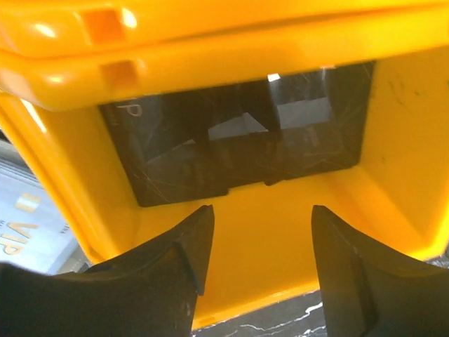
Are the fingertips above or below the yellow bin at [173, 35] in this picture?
Below.

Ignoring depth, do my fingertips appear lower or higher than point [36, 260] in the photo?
Higher.

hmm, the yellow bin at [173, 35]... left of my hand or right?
Left.

